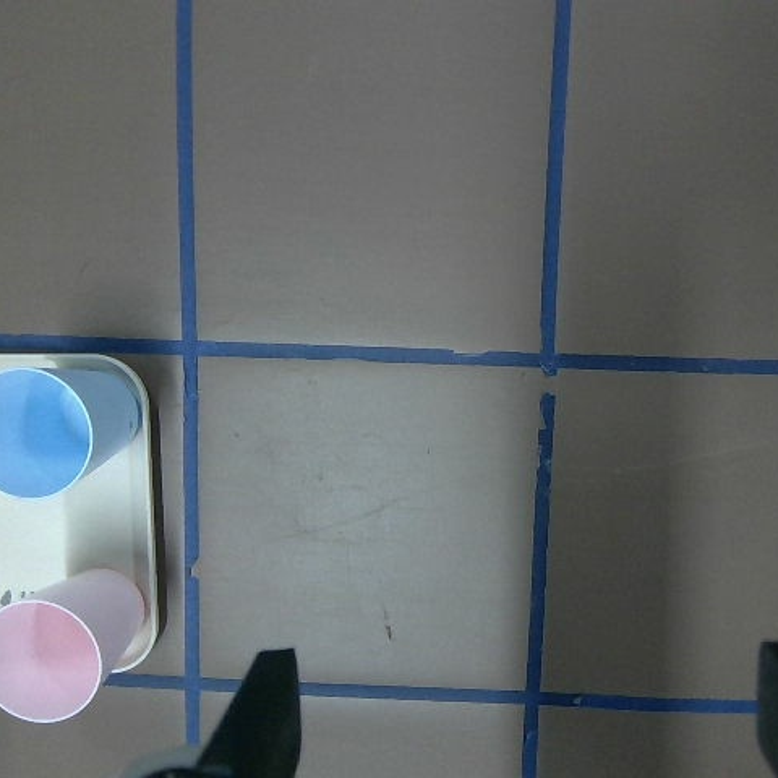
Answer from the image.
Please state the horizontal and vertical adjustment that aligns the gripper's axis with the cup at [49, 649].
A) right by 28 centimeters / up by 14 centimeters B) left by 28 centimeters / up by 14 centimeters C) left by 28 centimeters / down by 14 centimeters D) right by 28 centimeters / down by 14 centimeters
C) left by 28 centimeters / down by 14 centimeters
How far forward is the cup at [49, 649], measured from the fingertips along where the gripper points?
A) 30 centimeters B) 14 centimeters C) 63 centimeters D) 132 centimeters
A) 30 centimeters
